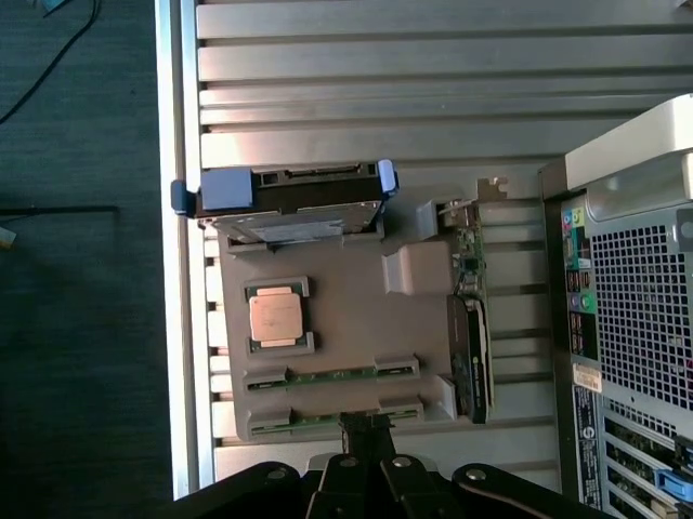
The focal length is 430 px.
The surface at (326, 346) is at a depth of 369 mm.
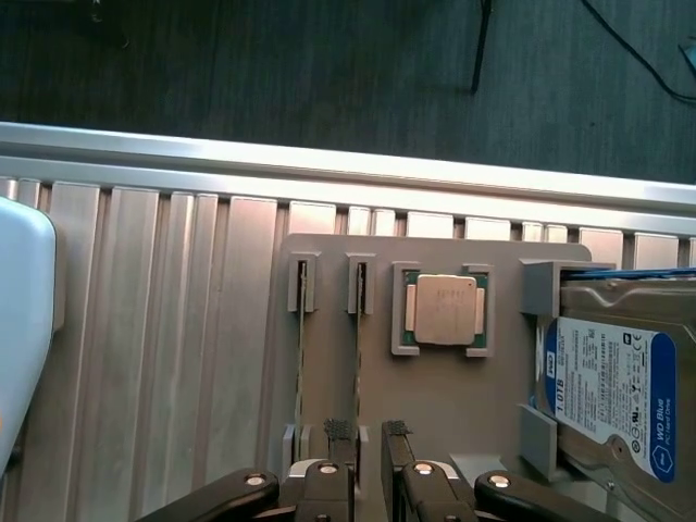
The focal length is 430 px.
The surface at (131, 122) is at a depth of 1099 mm.
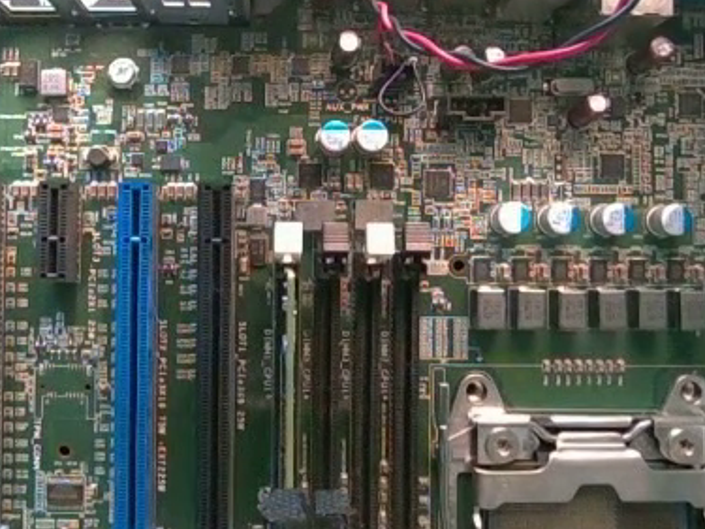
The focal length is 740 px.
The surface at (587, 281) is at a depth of 202 mm.
